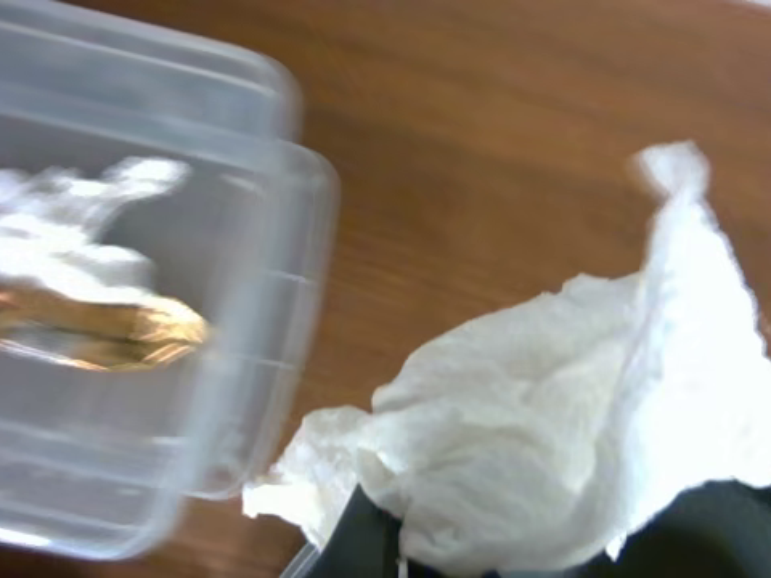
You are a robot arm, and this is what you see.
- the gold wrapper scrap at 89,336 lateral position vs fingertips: Left: 6in.
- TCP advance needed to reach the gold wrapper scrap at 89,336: 6in.
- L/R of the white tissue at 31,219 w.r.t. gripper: Left.
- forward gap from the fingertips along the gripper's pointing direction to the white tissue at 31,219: 6in.
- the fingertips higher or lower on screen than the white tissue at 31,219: Lower.
